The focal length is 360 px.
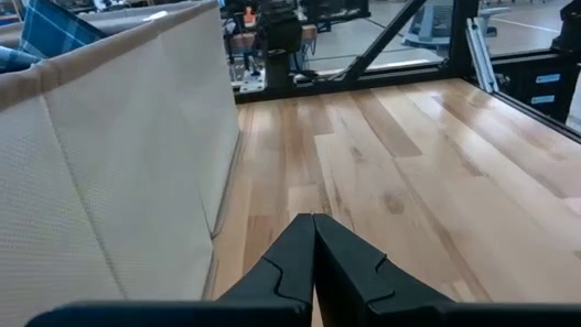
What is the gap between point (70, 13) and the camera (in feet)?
0.850

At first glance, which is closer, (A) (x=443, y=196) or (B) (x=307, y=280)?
(B) (x=307, y=280)

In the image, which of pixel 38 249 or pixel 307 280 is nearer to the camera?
pixel 307 280

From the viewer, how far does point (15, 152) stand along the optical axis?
10.6 centimetres

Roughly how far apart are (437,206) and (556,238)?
10.1 centimetres

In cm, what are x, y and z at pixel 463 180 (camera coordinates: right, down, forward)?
(19.4, 1.9, 40.4)

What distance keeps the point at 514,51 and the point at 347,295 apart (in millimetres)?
881

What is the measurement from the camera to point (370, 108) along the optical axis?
24.98 inches

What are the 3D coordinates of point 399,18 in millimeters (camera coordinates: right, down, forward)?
(211, -282, 698)

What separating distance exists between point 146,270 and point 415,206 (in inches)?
10.91

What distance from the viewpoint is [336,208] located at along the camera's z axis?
1.251 ft

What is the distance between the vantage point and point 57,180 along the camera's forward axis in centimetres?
12.4

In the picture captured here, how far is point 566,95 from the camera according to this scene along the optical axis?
0.734 meters

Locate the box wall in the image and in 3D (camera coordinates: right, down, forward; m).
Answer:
[94,177], at (-0.082, 0.006, 0.147)

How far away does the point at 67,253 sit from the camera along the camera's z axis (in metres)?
0.125

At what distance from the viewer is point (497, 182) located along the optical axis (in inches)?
15.44

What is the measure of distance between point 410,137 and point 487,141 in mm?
99

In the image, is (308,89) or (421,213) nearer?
(421,213)
